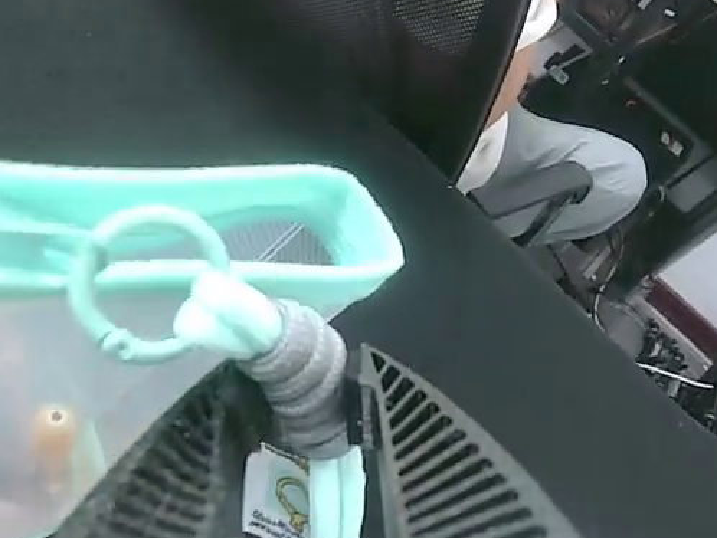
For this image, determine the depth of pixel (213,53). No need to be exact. 471 mm
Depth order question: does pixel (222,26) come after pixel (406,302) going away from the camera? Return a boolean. True
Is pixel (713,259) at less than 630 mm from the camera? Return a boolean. False
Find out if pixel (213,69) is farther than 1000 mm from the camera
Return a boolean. False
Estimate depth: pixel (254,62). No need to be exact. 485 mm
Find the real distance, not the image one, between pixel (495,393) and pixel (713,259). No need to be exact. 1293 mm
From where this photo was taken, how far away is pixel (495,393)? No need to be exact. 408 mm
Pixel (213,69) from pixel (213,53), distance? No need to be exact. 16 mm
